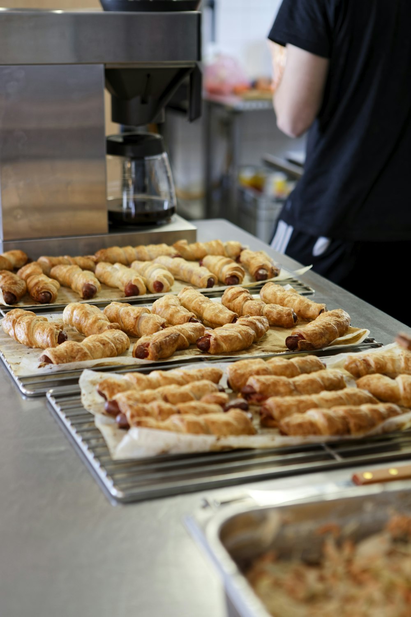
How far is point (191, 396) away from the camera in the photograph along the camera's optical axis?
110 centimetres

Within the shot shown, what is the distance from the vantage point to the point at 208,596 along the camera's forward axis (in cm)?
76

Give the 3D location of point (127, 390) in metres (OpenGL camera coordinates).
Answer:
(-0.13, -0.13, -1.13)

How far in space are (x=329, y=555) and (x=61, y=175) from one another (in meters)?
1.43

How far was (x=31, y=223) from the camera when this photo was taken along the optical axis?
1933 mm

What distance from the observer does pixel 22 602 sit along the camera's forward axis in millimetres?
744

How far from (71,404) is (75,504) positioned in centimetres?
26

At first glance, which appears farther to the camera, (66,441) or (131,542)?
(66,441)

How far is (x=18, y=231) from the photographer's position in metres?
1.93

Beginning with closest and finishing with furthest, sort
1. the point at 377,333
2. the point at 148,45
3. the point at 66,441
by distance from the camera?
the point at 66,441, the point at 377,333, the point at 148,45

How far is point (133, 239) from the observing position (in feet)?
6.68

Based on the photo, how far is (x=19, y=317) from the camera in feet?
4.70

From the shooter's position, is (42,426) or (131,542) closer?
(131,542)

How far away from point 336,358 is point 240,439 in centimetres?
38

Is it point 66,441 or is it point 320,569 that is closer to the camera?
point 320,569

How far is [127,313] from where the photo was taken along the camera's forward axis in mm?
1467

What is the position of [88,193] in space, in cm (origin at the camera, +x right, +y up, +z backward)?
(-33, 32, -196)

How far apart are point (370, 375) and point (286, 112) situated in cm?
126

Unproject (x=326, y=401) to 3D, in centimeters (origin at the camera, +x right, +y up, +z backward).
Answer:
(19, -14, -109)

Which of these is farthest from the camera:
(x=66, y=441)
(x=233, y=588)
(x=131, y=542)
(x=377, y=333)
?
(x=377, y=333)

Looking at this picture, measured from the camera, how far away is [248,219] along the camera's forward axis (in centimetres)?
510

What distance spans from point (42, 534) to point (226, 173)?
15.6 feet

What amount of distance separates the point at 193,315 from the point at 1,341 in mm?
401
